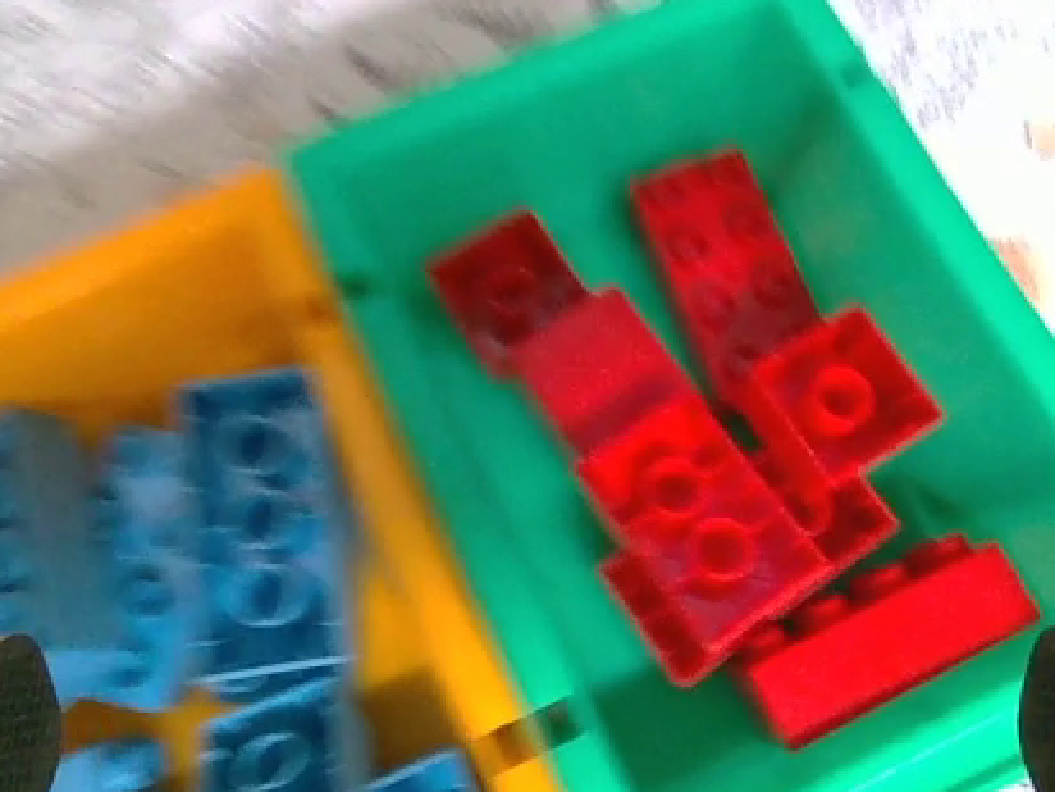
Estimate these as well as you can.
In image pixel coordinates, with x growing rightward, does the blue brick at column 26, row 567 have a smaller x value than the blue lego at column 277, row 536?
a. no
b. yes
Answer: b
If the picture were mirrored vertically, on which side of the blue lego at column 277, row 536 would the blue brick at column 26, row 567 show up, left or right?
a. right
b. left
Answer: b
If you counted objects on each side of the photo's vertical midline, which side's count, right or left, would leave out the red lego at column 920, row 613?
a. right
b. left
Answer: b
